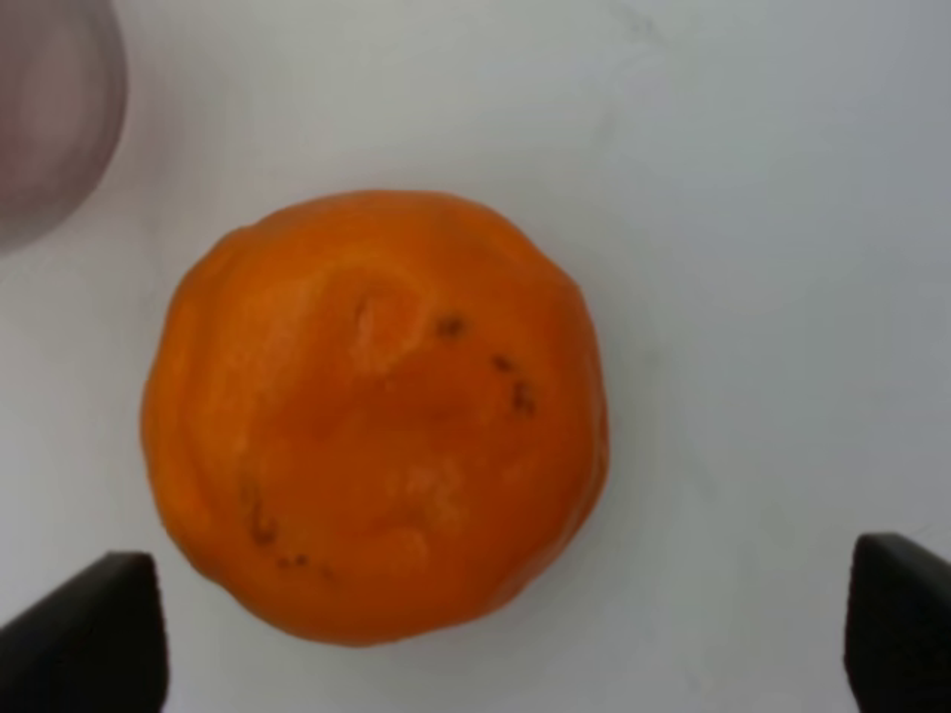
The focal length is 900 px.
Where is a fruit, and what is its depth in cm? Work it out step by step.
Pixel: (375, 419)
Opposite edges: (337, 197), (410, 635)
Size in pixels = √((410 - 337)² + (635 - 197)²) = 444 px
Actual size ≈ 6.6 cm
Depth = focal length · actual size / size in pixels = 900 · 6.6 / 444 = 13.4 cm
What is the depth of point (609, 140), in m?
0.17
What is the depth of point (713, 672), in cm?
20.5
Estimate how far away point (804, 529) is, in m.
0.20
